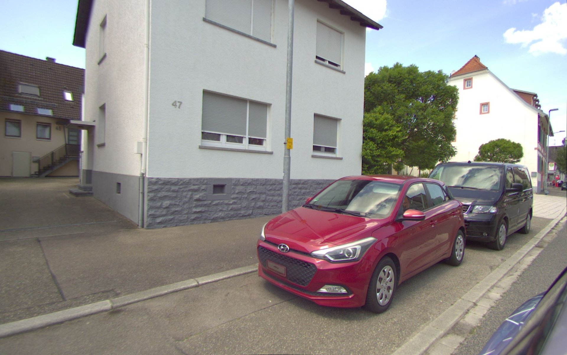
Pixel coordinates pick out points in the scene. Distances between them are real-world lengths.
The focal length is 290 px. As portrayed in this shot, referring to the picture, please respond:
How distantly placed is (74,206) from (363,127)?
10177mm

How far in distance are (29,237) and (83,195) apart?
242 inches

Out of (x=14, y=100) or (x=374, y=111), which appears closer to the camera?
(x=374, y=111)

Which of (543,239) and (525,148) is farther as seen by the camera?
(525,148)

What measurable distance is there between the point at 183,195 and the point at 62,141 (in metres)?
22.5

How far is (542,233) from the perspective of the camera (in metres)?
8.11

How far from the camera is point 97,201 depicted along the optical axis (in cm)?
991

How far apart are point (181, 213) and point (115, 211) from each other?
103 inches

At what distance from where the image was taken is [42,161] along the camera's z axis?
2254 centimetres

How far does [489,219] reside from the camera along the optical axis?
19.2 ft

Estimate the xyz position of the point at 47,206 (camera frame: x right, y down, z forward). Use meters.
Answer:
(-6.89, 0.93, 8.71)

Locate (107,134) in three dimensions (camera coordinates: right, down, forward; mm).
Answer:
(-5621, -1240, 9554)

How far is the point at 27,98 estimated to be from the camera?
22.0m

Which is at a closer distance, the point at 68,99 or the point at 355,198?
the point at 355,198

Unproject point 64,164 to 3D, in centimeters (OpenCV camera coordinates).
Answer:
(-1728, -79, 2359)

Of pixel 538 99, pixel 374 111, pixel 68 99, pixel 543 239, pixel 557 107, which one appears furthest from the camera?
pixel 538 99

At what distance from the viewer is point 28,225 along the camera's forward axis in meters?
6.33

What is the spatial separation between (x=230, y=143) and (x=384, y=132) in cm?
655

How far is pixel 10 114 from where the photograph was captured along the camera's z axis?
2127 cm

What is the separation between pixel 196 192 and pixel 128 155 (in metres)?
2.17

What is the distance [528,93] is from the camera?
105 ft

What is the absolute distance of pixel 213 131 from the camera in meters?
7.65

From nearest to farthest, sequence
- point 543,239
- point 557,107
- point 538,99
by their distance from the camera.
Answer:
point 543,239 → point 557,107 → point 538,99
